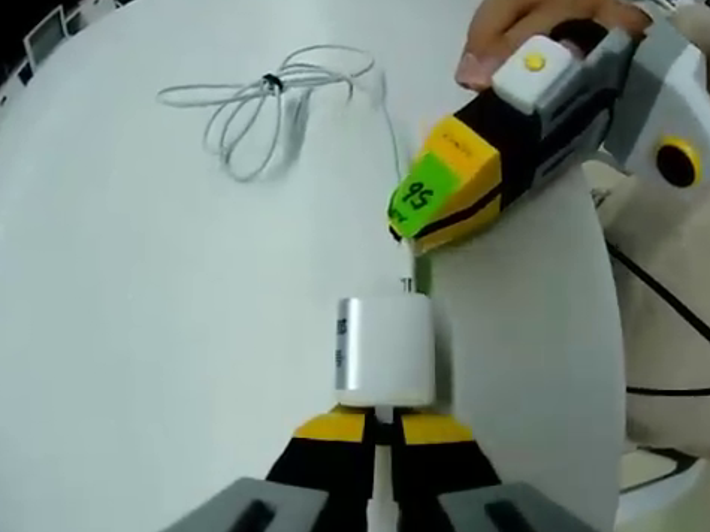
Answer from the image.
Where in the image do you see a round white table, and how far from the camera (in centimeters)? (144,277), 16 cm
Give a pixel on the white charger adapter, and its distance along the optical axis in centimeters. (384,347), 10 cm
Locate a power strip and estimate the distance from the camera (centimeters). Not in this picture
